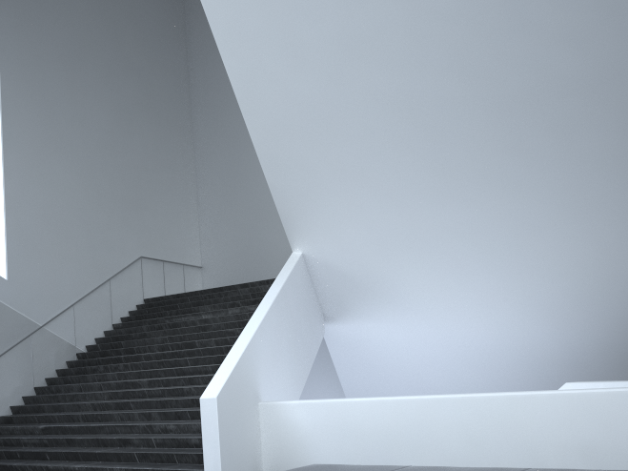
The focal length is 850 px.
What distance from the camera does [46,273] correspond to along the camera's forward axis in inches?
704

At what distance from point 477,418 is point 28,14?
1375cm

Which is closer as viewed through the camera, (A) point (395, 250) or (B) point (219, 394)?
(B) point (219, 394)

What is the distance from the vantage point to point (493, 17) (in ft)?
33.0

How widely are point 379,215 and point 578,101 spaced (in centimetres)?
437

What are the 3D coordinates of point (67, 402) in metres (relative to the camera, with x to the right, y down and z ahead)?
(-4.71, 3.19, 15.75)

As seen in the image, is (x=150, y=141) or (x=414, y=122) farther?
(x=150, y=141)

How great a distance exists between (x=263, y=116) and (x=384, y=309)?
188 inches

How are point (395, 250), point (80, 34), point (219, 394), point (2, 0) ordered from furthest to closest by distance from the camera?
1. point (80, 34)
2. point (2, 0)
3. point (395, 250)
4. point (219, 394)

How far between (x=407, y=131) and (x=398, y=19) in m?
1.91

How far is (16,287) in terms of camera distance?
1691 centimetres

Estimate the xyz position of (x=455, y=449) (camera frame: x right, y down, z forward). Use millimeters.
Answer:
(1691, 2572, 10178)

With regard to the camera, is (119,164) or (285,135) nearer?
(285,135)

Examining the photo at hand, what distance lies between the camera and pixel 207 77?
82.8 ft

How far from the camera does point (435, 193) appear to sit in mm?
12911

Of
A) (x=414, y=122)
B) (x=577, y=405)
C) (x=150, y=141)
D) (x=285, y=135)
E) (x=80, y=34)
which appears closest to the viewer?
(x=577, y=405)

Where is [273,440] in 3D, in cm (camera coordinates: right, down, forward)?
(-56, 290, 1180)

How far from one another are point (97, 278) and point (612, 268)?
11.9 metres

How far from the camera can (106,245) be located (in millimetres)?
20210

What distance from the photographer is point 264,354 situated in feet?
41.4

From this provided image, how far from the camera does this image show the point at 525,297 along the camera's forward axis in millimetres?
13820

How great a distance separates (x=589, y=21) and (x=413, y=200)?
443 centimetres

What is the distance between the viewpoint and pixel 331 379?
857 inches
